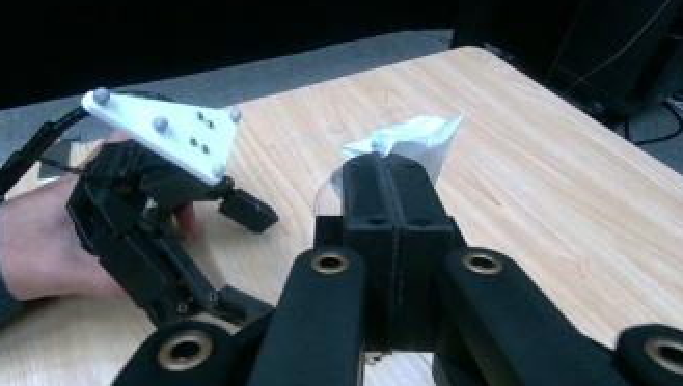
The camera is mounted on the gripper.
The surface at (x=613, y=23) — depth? 49.7 inches
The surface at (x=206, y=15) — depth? 52.1 inches
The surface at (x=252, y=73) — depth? 60.2 inches
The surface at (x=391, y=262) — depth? 3.2 inches
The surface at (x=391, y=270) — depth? 3.3 inches
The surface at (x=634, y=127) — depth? 62.4 inches
